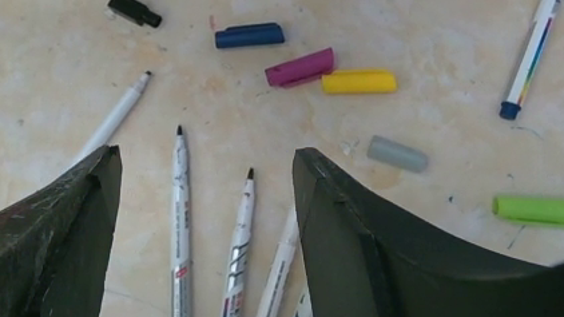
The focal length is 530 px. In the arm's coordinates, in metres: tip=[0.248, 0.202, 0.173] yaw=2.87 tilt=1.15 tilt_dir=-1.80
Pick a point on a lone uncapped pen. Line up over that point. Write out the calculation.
Lone uncapped pen: pixel (543, 23)
Going straight down, the gripper lands at: (239, 197)
Gap right in the image ≈ 0.177 m
Gap up in the image ≈ 0.096 m
Image right, in the arm's axes = (cos(yaw), sin(yaw)) = (cos(2.87), sin(2.87)) = (-0.963, 0.268)
Image up, in the arm's axes = (-sin(yaw), cos(yaw)) = (-0.268, -0.963)
Move = gap right × image right + gap up × image up = 0.177 × (-0.963, 0.268) + 0.096 × (-0.268, -0.963) = (-0.196, -0.045) m
Target = tip + move = (0.248, 0.202) + (-0.196, -0.045) = (0.052, 0.157) m
Length of the move = √((-0.196)² + (-0.045)²) = 0.201 m
Lined up already (within 0.02 m)? 0.201 ≥ 0.02, so no
